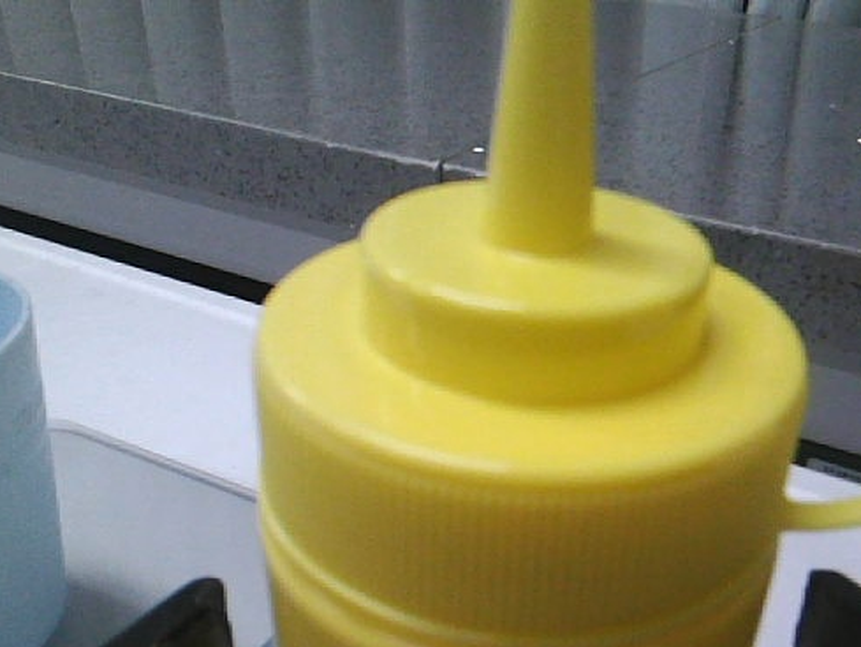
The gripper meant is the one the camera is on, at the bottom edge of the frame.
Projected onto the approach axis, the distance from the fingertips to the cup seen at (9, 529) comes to 6.4 centimeters.
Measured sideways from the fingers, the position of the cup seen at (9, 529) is 11.0 centimeters left.
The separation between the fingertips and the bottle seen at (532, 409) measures 4.9 centimeters.
